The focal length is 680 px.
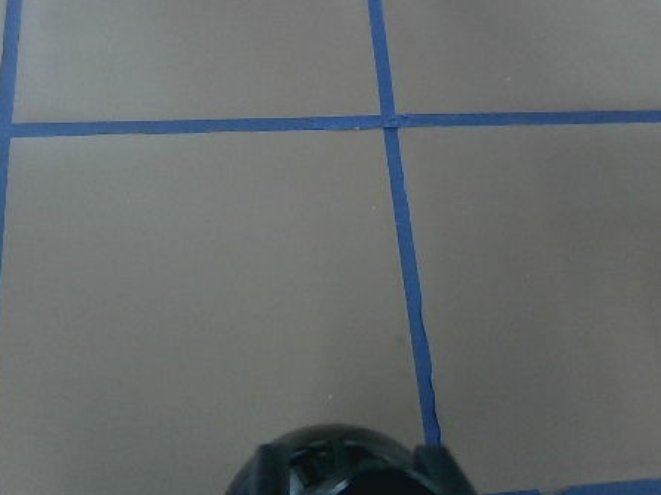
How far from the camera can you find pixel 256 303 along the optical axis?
398 millimetres

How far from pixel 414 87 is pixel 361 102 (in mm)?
40

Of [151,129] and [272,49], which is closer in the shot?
[151,129]

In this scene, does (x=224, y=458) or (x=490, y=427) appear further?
(x=490, y=427)

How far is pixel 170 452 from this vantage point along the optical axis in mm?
362

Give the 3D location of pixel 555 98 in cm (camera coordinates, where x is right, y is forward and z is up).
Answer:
(15.5, 47.9, 10.4)

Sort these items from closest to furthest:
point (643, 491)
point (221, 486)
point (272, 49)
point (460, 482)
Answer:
point (460, 482) < point (221, 486) < point (643, 491) < point (272, 49)

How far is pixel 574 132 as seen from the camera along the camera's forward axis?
0.471 metres

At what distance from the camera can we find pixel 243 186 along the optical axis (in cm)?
42.3

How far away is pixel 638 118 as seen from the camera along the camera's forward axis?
482 millimetres

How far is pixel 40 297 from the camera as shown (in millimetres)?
382

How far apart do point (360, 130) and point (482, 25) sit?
0.426 feet

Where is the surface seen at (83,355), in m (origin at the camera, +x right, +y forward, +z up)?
(-0.136, 0.374, -0.060)

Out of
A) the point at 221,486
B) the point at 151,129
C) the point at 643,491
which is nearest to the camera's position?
the point at 221,486

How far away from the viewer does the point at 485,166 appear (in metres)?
0.452

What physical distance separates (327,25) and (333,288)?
19.2cm

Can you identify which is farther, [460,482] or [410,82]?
[410,82]

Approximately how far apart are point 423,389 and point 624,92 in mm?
263

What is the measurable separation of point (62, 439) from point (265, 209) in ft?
0.567

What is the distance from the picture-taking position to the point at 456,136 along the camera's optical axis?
45.7cm

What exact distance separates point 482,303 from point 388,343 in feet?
0.212

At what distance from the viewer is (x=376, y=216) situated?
42.8 centimetres

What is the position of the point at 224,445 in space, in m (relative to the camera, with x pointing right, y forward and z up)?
(-0.057, 0.367, -0.106)
